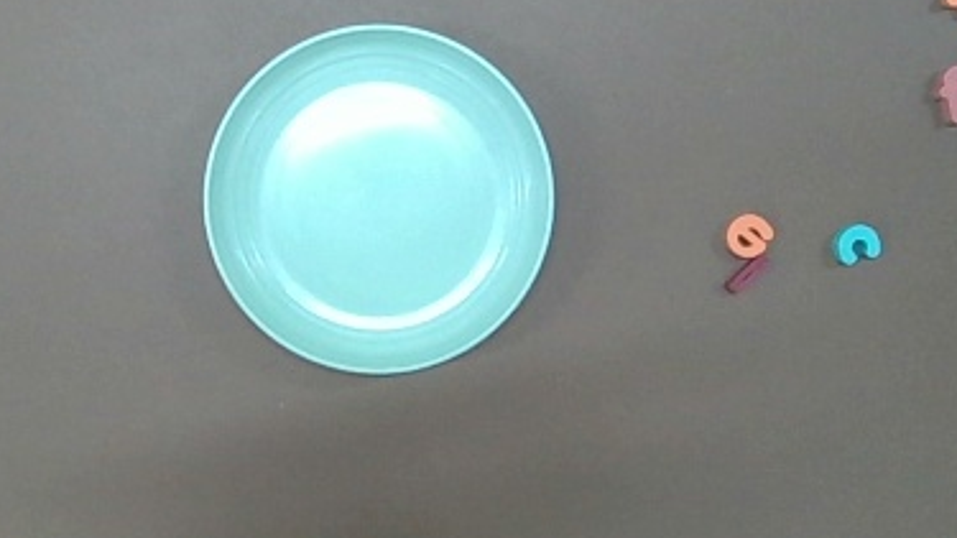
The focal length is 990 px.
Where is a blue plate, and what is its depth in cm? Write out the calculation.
Location: (378, 172)
Opposite edges: (205, 200), (552, 200)
Apparent size = 552 − 205 = 347 px
Actual size ≈ 19.7 cm
Depth = focal length × actual size ÷ apparent size = 990 × 19.7 ÷ 347 = 56.2 cm
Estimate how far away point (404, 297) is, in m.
0.584
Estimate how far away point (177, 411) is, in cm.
59.7
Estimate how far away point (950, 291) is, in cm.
58.2
